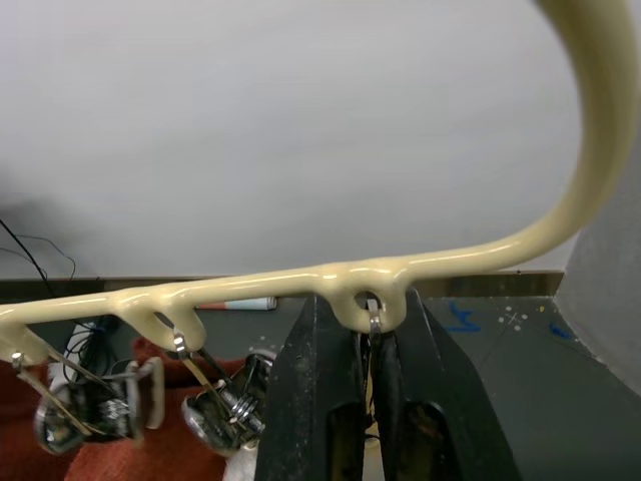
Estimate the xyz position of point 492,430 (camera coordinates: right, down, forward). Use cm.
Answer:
(2.7, 3.0, 6.1)

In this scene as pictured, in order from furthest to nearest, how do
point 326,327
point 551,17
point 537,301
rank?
point 537,301
point 326,327
point 551,17

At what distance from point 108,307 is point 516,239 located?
8.0 centimetres

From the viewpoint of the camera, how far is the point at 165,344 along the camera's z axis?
0.085 metres

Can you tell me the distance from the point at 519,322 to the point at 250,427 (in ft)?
3.133

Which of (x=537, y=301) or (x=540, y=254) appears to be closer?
(x=540, y=254)

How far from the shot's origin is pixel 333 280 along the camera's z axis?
7.1 cm

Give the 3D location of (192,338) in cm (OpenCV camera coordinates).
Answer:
(-2.7, 2.1, 8.3)

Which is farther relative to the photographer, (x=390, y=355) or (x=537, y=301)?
(x=537, y=301)

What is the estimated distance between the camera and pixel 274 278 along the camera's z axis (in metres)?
0.075

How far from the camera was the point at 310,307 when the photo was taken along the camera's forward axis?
7.8cm

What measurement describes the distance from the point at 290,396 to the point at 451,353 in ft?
0.097

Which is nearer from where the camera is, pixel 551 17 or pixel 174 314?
pixel 551 17

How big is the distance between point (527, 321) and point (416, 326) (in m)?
0.976

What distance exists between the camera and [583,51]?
5.2 centimetres

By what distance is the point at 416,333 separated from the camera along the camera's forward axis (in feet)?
0.240

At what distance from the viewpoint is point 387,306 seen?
0.071m

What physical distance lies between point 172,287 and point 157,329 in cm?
1.1

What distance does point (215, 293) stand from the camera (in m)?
0.077

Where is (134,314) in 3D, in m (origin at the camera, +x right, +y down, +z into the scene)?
(-0.038, 0.015, 0.079)

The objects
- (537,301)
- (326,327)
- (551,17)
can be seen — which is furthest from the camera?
(537,301)

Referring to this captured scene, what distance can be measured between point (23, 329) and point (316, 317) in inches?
2.64

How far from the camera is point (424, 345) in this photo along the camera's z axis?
0.232ft
